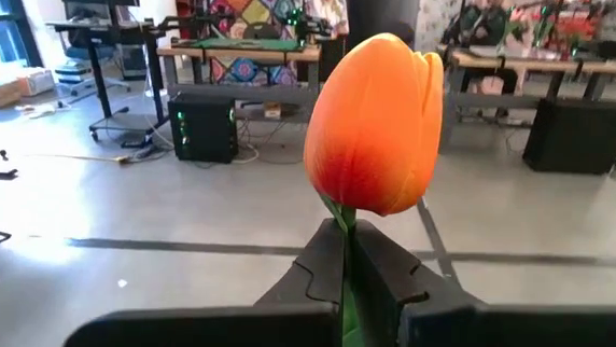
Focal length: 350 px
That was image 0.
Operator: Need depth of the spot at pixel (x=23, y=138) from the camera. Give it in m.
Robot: approximately 3.21 metres
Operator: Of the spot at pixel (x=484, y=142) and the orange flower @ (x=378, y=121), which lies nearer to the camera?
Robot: the orange flower @ (x=378, y=121)
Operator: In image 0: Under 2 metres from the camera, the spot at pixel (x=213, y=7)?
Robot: no
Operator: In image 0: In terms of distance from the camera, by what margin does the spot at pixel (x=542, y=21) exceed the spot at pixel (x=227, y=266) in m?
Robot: approximately 1.00 metres
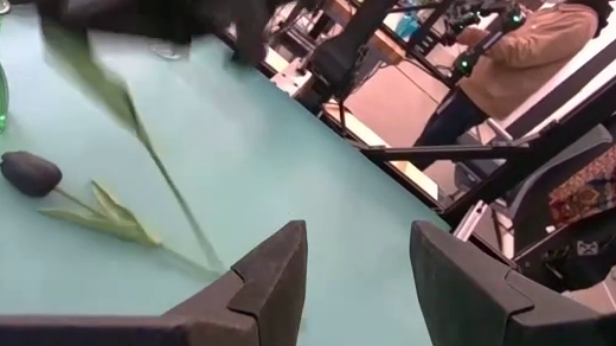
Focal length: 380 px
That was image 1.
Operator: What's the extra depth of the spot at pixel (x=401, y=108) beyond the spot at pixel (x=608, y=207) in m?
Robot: approximately 1.10 metres
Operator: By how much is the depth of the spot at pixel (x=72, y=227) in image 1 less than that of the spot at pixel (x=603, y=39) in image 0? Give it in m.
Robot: 2.46 metres
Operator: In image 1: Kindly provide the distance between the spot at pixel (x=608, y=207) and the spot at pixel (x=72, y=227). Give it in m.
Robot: approximately 3.07 metres
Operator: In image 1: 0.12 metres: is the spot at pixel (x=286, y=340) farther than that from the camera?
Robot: no
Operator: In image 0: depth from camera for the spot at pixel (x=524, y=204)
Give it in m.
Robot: approximately 2.36 metres
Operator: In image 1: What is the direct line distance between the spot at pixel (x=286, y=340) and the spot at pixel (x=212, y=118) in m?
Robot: approximately 0.53 metres
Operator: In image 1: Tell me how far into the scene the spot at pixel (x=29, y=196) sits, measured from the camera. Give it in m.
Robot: approximately 0.36 metres
